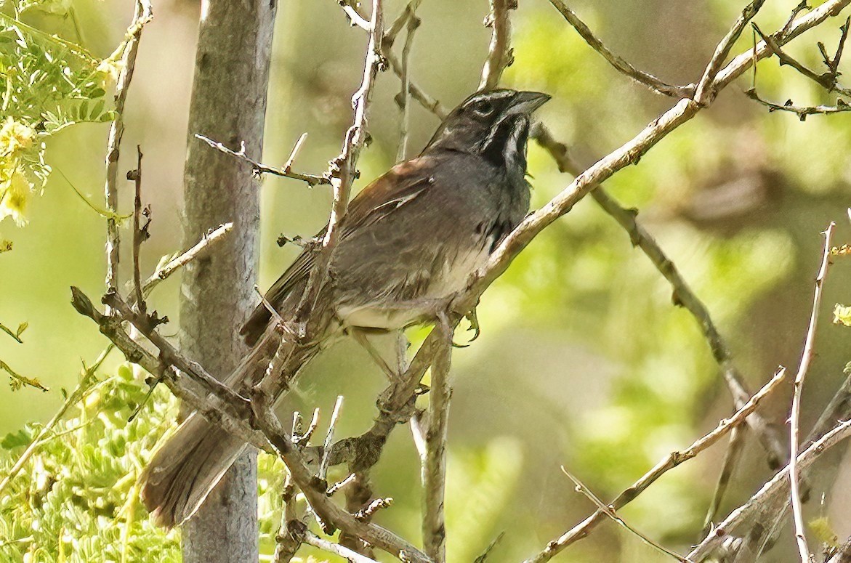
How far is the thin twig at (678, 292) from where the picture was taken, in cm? 39.4 cm
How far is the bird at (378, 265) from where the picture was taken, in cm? 37.0 cm
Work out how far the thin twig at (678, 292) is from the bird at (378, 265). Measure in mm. 86 mm
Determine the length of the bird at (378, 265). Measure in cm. 15.0 cm
